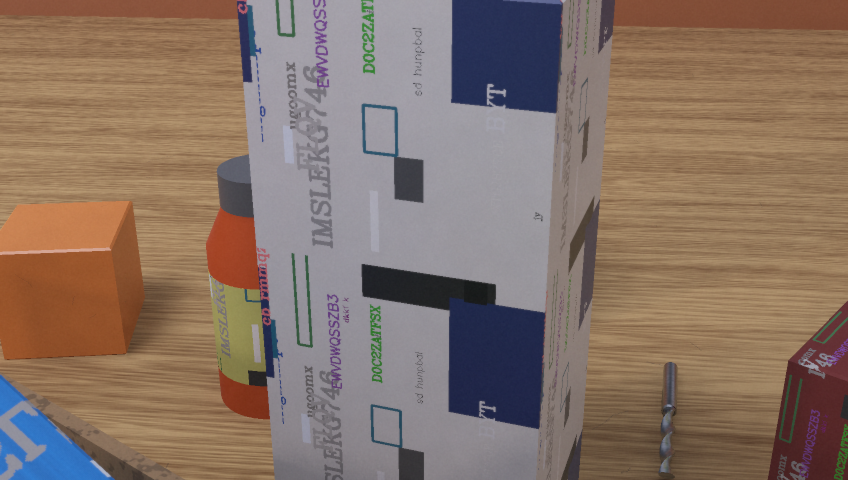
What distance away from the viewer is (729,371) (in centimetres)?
42.5

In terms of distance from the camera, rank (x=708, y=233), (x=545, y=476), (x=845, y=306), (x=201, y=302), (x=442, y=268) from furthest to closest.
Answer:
1. (x=708, y=233)
2. (x=201, y=302)
3. (x=845, y=306)
4. (x=545, y=476)
5. (x=442, y=268)

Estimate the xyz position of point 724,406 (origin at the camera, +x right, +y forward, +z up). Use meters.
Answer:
(0.117, 0.402, -0.065)

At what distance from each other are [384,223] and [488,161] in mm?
30

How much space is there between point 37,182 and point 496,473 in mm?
444

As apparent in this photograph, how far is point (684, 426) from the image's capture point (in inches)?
15.35

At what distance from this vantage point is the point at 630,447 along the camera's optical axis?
37.8 centimetres

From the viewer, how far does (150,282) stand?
1.632 ft

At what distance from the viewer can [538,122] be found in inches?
8.49

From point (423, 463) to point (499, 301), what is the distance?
0.175 ft

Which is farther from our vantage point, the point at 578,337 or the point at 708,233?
the point at 708,233

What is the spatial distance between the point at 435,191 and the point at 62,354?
0.862ft

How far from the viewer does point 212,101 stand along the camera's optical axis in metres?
0.756

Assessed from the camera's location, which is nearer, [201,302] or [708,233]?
[201,302]

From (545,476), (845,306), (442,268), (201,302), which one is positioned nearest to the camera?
(442,268)

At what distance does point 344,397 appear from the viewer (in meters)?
0.263

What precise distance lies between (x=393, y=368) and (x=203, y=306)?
24.1 centimetres

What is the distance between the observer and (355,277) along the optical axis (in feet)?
0.809

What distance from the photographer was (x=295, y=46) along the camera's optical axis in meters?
0.227

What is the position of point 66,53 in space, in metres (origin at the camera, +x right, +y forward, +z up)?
(-0.304, 0.878, 0.159)

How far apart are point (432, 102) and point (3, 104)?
0.616 metres

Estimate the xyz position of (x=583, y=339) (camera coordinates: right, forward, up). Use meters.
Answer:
(0.046, 0.301, -0.029)

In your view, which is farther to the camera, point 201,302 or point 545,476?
point 201,302
